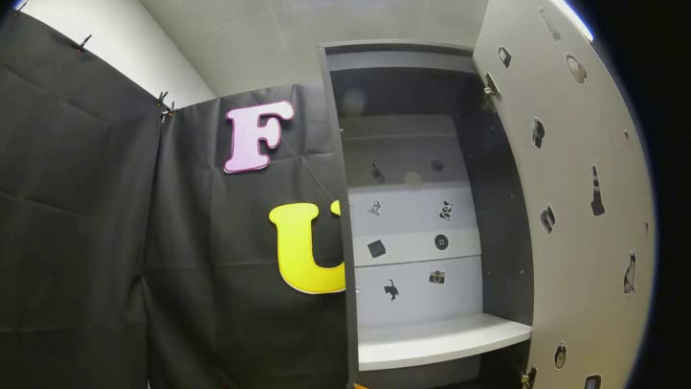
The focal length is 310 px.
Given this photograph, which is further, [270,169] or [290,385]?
[270,169]

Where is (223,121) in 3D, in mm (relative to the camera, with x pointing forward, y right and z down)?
(1138, -473, -354)

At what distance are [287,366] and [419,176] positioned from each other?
0.729m

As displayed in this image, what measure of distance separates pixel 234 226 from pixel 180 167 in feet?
1.242

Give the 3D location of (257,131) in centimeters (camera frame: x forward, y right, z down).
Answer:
(111.1, -32.1, -28.0)

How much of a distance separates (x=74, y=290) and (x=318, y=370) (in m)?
0.806

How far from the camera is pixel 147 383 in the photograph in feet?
2.330

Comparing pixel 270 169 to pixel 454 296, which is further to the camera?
pixel 270 169

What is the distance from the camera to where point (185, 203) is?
3.285 feet

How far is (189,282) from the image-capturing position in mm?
876

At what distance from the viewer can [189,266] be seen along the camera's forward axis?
898mm

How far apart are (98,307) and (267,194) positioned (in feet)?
2.343

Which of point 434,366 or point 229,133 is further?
point 229,133

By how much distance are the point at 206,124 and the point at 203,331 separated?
3.030 feet

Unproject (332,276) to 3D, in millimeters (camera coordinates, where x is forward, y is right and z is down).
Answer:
(871, -34, 273)

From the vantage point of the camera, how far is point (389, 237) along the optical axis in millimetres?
738

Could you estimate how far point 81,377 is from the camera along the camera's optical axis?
1.557 feet

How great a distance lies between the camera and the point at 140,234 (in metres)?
0.939

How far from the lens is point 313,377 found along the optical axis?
0.757 meters

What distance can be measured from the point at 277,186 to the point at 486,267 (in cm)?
70.6

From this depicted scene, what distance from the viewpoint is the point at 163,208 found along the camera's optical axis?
996mm
